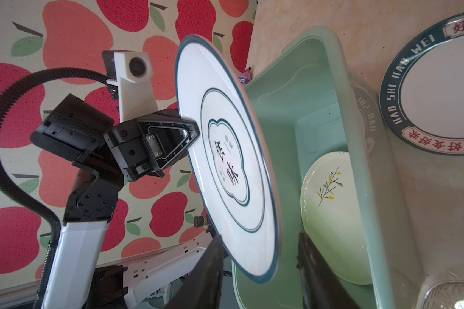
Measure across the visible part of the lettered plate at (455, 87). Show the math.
Physical size ≈ 18.6 cm
Edge pixels: (450, 17), (450, 155)
Apparent size = 155 - 17 = 138 px
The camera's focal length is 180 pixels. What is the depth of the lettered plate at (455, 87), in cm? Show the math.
Depth = focal length · physical size / apparent size = 180 · 18.6 / 138 = 24.3 cm
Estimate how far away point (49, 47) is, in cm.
44.9
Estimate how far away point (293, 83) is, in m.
0.313
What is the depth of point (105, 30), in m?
0.504
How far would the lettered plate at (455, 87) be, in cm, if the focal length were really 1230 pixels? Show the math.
Depth = focal length · physical size / apparent size = 1230 · 18.6 / 138 = 165.8 cm
